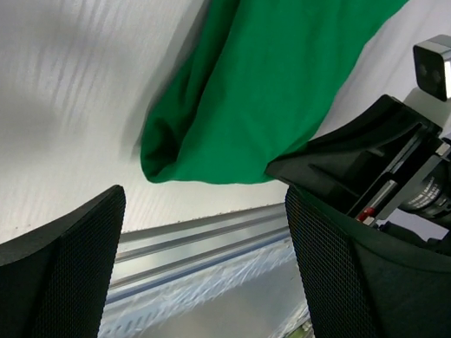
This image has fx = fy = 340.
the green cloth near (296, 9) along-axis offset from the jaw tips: 9.2 centimetres
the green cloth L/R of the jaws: Right
